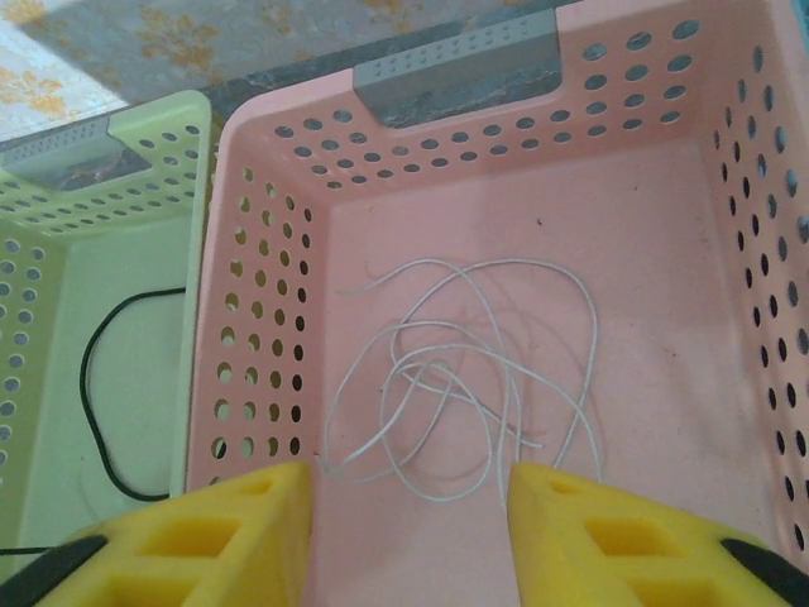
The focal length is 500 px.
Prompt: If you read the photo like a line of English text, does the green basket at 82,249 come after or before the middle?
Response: Before.

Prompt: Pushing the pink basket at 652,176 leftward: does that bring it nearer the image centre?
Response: Yes.

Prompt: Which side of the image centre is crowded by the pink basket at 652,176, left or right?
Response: Right.

